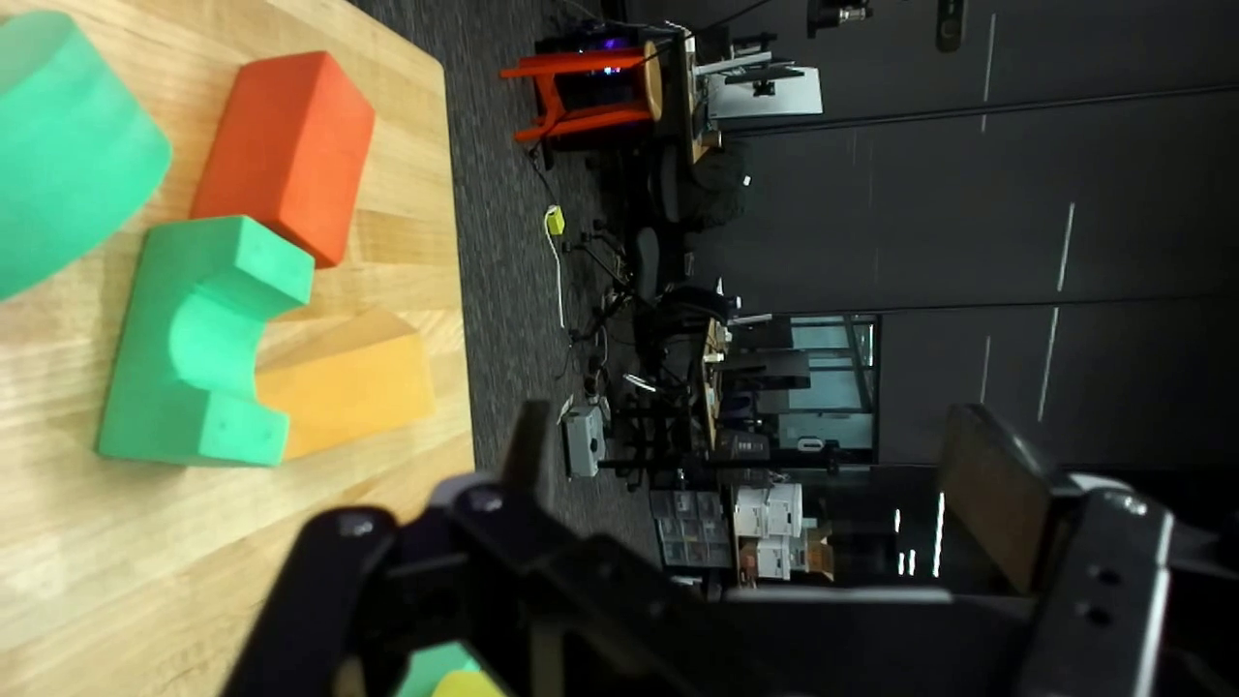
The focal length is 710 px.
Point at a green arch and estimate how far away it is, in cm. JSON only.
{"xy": [185, 359], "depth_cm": 21.1}
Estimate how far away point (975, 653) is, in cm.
8.5
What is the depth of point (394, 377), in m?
0.291
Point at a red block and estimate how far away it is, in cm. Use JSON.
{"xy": [291, 156], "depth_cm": 24.2}
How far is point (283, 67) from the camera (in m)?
0.261
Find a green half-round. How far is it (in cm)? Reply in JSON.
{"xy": [68, 156], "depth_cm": 16.2}
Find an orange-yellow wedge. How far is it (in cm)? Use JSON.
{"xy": [353, 387], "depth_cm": 28.3}
